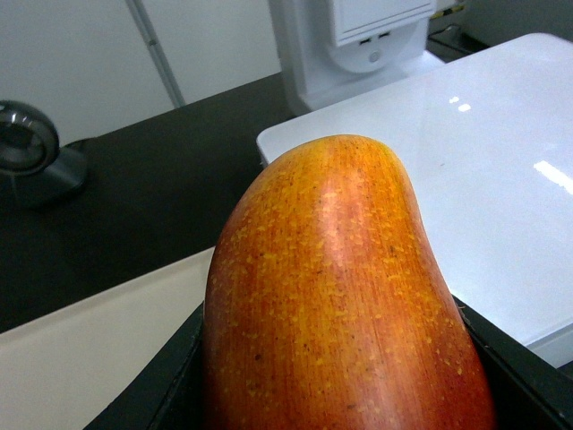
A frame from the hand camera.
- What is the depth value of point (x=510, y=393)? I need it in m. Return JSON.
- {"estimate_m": 0.071}
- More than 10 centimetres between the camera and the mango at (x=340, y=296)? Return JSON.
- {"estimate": false}
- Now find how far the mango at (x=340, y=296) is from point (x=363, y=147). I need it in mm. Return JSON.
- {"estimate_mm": 44}
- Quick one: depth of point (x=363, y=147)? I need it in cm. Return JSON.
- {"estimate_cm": 9.3}
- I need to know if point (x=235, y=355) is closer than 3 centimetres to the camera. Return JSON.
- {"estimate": false}
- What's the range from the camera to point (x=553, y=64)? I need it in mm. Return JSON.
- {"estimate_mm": 365}
